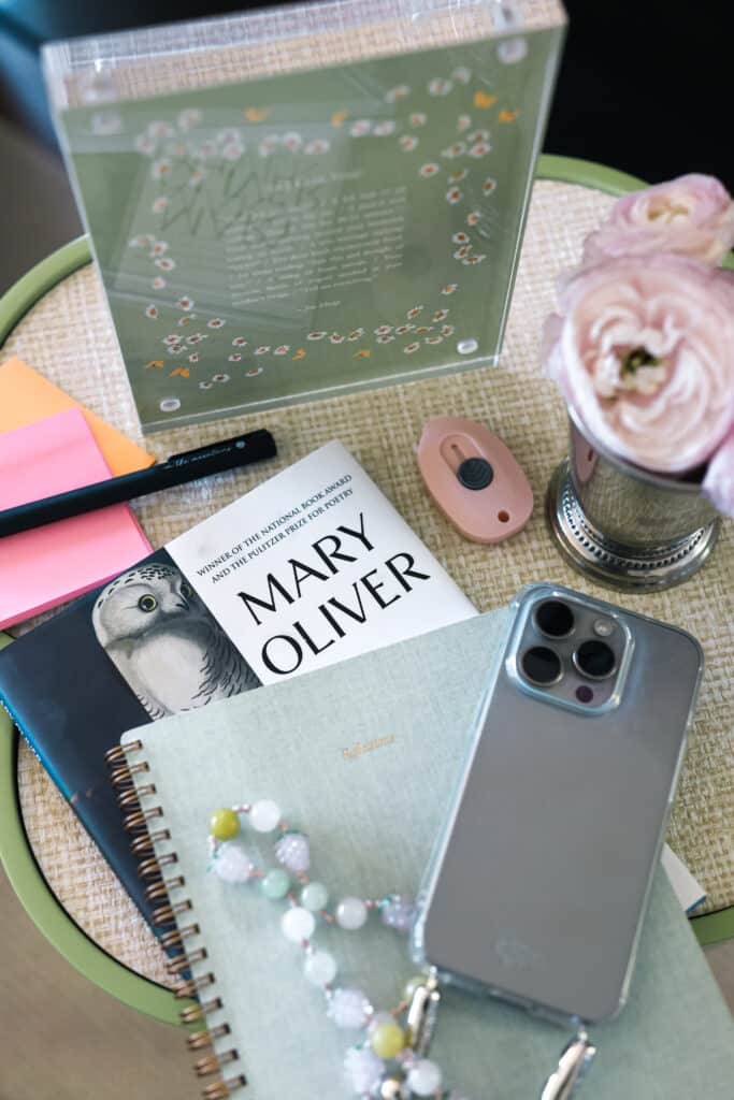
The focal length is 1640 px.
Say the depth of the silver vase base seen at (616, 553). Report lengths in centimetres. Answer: 63.1
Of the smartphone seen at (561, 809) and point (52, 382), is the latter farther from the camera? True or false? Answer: true
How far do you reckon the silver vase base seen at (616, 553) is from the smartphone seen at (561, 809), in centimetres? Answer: 11.4
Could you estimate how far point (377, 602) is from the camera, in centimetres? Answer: 62.6
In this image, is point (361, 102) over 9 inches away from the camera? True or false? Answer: true
